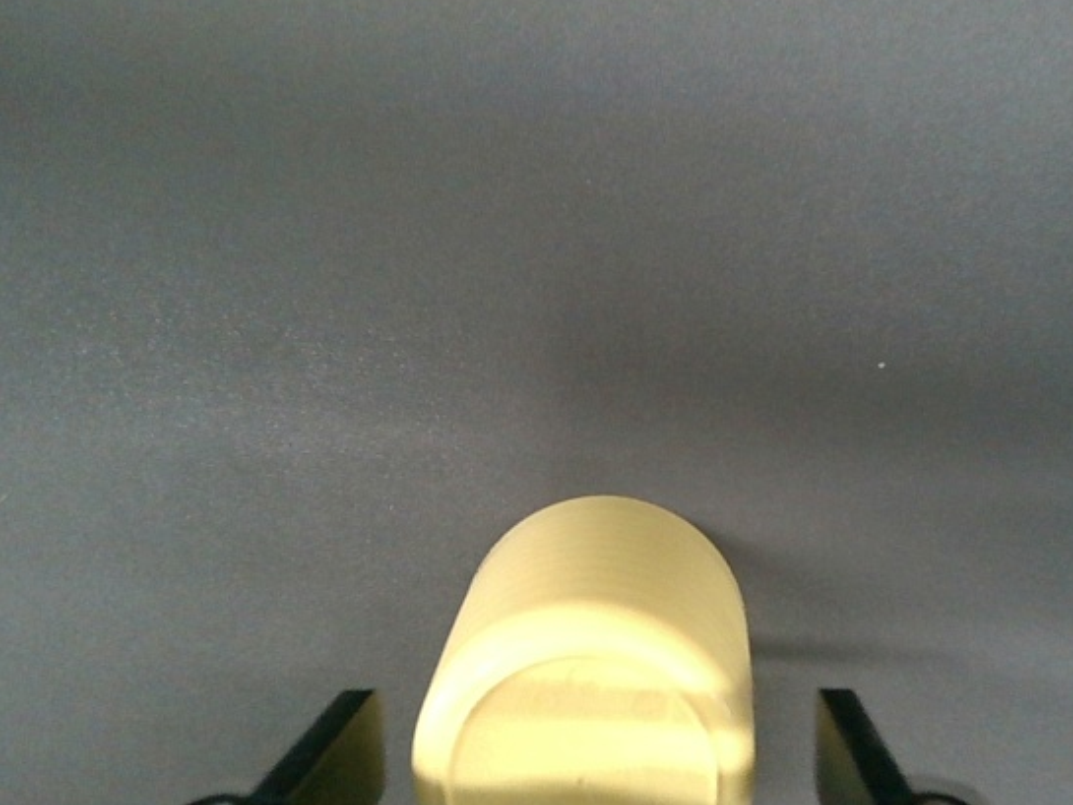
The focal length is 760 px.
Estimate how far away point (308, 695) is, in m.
0.200
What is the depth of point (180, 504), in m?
0.198
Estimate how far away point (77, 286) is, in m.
0.195
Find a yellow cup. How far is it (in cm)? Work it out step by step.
Pixel: (585, 733)
Edges: (422, 707), (751, 707)
Apparent size = 751 − 422 = 329 px
Physical size ≈ 5.4 cm
Distance = focal length × physical size / apparent size = 760 × 5.4 / 329 = 12.5 cm
